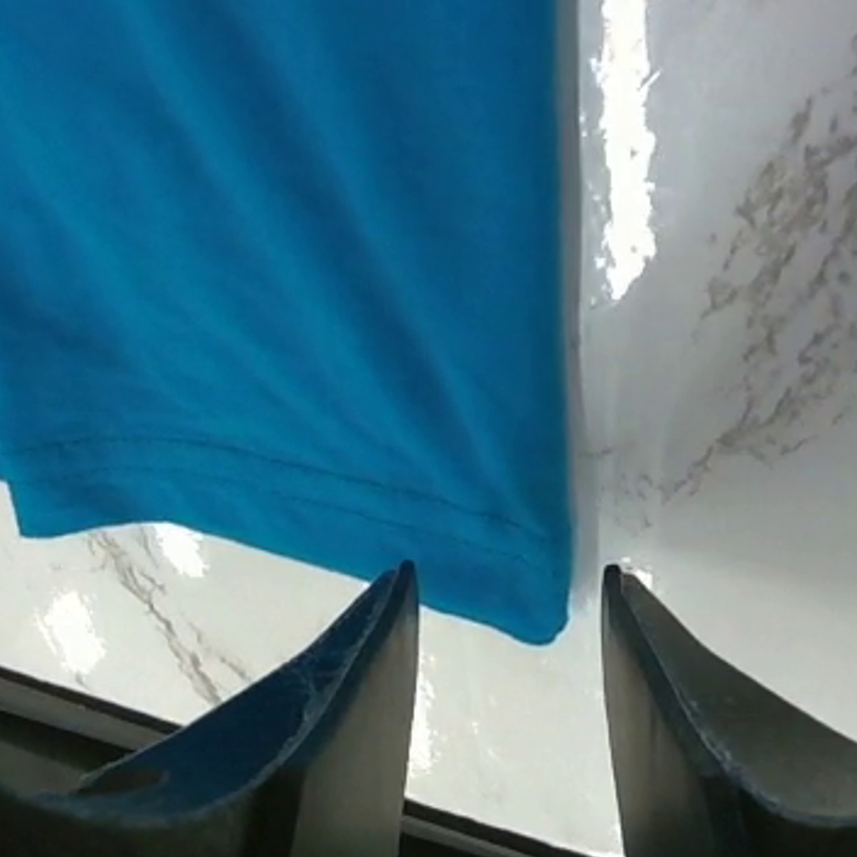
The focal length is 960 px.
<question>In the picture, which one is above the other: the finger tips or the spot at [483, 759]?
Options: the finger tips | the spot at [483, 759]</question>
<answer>the finger tips</answer>
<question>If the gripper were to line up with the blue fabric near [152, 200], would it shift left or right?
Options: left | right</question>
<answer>left</answer>
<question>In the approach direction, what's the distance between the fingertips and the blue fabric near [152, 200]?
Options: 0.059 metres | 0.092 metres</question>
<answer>0.059 metres</answer>
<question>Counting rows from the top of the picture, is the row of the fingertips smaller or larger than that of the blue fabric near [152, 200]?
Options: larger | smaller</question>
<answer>larger</answer>
